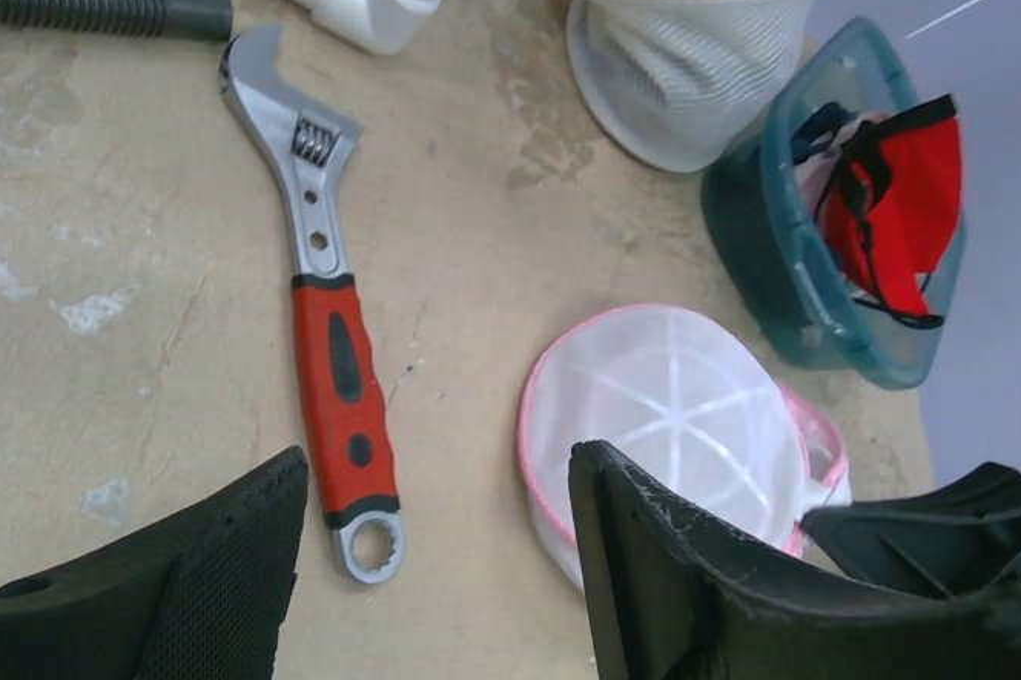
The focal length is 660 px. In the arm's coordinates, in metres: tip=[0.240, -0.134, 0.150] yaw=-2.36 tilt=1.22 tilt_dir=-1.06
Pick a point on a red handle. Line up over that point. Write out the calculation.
Red handle: pixel (332, 344)
Going straight down, the gripper lands at: (242, 494)
Gap right in the image: about 0.027 m
Gap up in the image: about 0.064 m
Image right, in the arm's axes = (cos(yaw), sin(yaw)) = (cos(-2.36), sin(-2.36)) = (-0.710, -0.704)
Image up, in the arm's axes = (-sin(yaw), cos(yaw)) = (0.704, -0.710)
Move = gap right * image right + gap up * image up = 0.027 * (-0.710, -0.704) + 0.064 * (0.704, -0.710) = (0.026, -0.064) m
Goal = tip + move = (0.240, -0.134) + (0.026, -0.064) = (0.266, -0.198) m
Distance to move = sqrt(0.026^2 + (-0.064)^2) = 0.069 m
Lined up before moving (within 0.02 m)? 0.069 >= 0.02, so no
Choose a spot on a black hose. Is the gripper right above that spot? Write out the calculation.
Black hose: pixel (102, 0)
Going straight down, the gripper lands at: (242, 494)
Gap right in the image: about -0.081 m
Gap up in the image: about 0.180 m
Image right, in the arm's axes = (cos(yaw), sin(yaw)) = (cos(-2.36), sin(-2.36)) = (-0.710, -0.704)
Image up, in the arm's axes = (-sin(yaw), cos(yaw)) = (0.704, -0.710)
Move = gap right * image right + gap up * image up = -0.081 * (-0.710, -0.704) + 0.180 * (0.704, -0.710) = (0.184, -0.071) m
Goal = tip + move = (0.240, -0.134) + (0.184, -0.071) = (0.424, -0.205) m
Distance to move = sqrt(0.184^2 + (-0.071)^2) = 0.197 m
Lined up (within 0.02 m)? 0.197 >= 0.02, so no
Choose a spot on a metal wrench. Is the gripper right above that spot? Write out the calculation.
Metal wrench: pixel (304, 137)
Going straight down, the gripper lands at: (242, 494)
Gap right in the image: about 0.006 m
Gap up in the image: about 0.158 m
Image right, in the arm's axes = (cos(yaw), sin(yaw)) = (cos(-2.36), sin(-2.36)) = (-0.710, -0.704)
Image up, in the arm's axes = (-sin(yaw), cos(yaw)) = (0.704, -0.710)
Move = gap right * image right + gap up * image up = 0.006 * (-0.710, -0.704) + 0.158 * (0.704, -0.710) = (0.107, -0.116) m
Goal = tip + move = (0.240, -0.134) + (0.107, -0.116) = (0.347, -0.250) m
Distance to move = sqrt(0.107^2 + (-0.116)^2) = 0.158 m
Lined up (within 0.02 m)? 0.158 >= 0.02, so no
